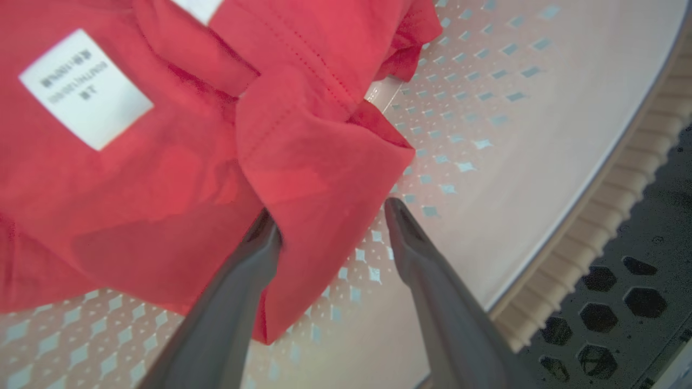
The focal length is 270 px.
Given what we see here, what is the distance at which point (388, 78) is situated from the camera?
17.2 centimetres

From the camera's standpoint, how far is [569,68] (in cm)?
8.4

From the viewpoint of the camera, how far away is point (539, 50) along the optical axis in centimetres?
9.5

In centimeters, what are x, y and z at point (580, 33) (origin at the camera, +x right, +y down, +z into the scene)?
(7.8, -5.1, 8.4)

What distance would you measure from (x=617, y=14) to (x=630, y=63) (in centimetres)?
2.0

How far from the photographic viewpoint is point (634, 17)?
0.237 ft

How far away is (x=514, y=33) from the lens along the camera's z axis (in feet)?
0.347

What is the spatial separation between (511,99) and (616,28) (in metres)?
0.034

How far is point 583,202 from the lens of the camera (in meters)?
0.066

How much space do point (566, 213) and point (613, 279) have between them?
21.4cm

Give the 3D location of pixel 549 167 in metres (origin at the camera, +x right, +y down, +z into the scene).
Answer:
(0.060, -0.006, 0.077)

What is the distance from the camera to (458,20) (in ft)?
0.440

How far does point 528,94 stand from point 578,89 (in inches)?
0.61

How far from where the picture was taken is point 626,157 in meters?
0.063

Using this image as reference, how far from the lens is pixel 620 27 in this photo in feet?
0.244

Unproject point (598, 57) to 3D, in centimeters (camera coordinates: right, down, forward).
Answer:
(7.8, -4.0, 7.7)

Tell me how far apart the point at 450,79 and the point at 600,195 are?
0.085 metres

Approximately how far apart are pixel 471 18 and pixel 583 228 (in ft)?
0.373
